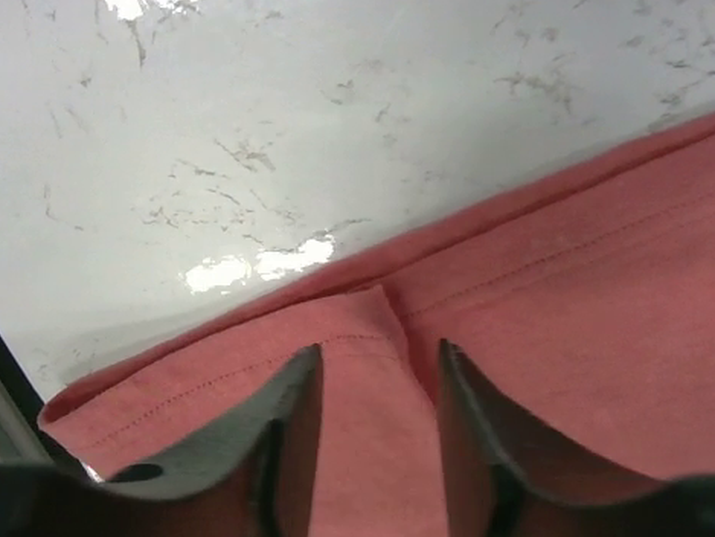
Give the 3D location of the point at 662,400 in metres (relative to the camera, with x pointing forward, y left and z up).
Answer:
(0.176, -0.093, -0.040)

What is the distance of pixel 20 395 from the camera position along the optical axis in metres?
0.220

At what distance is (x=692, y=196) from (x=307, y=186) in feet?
0.328

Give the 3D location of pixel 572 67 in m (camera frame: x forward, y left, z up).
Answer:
(0.141, -0.051, 0.048)

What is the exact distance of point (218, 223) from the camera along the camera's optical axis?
0.559 ft

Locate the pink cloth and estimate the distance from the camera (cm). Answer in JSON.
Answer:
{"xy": [648, 270], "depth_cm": 15.9}

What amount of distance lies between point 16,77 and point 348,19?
0.290 ft

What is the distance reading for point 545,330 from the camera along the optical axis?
0.558 feet

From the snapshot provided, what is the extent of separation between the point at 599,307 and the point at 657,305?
0.052 ft

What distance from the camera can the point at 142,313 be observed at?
0.187 m

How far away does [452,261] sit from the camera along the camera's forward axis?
16.3 cm

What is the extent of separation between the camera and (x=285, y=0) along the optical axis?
14.3 cm

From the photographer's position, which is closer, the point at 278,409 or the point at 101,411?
the point at 278,409

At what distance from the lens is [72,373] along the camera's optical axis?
200 mm

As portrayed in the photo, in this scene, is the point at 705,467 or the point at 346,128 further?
the point at 705,467

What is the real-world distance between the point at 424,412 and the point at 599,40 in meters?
0.115

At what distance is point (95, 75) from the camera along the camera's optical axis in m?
0.156

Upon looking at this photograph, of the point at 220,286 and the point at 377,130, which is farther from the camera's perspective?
the point at 220,286
